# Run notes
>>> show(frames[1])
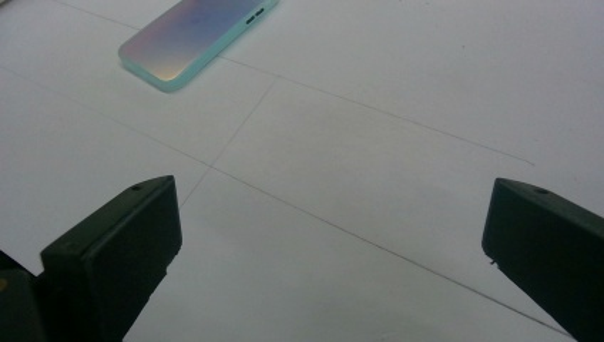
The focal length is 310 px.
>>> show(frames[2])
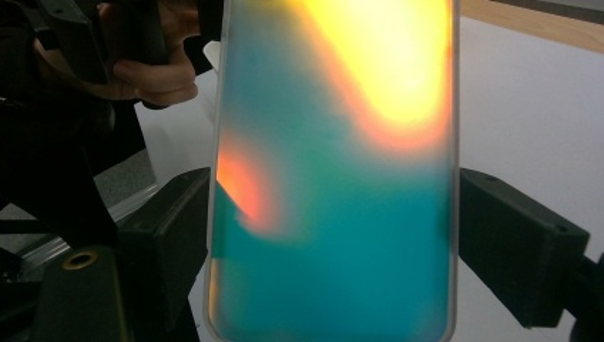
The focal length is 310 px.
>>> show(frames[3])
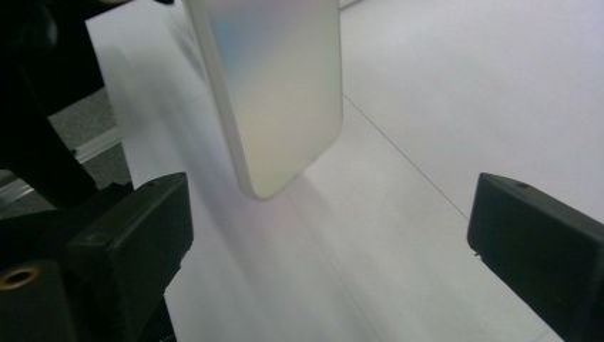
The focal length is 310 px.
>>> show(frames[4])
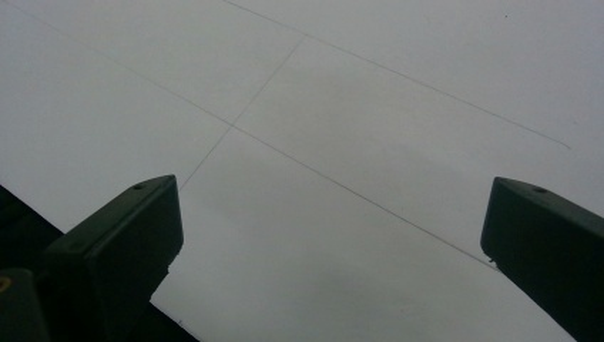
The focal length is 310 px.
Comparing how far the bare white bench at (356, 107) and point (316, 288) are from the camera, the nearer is point (316, 288).
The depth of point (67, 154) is 20 cm.
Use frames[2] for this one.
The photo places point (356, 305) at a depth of 8 cm.
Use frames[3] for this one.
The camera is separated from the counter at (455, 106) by 26 cm.
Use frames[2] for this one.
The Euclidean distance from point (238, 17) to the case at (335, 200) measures 6 cm.
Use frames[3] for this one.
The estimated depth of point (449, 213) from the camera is 21 cm.
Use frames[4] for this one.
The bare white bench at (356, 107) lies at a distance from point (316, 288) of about 12 cm.
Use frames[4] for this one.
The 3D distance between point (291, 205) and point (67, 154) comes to 15 cm.
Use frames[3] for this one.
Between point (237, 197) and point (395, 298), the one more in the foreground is point (395, 298).
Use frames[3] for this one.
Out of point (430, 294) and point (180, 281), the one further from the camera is point (180, 281).
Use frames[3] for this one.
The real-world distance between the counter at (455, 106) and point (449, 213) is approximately 10 cm.
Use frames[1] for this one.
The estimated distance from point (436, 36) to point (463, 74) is 5 cm.
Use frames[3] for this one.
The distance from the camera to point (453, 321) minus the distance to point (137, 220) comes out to 11 cm.
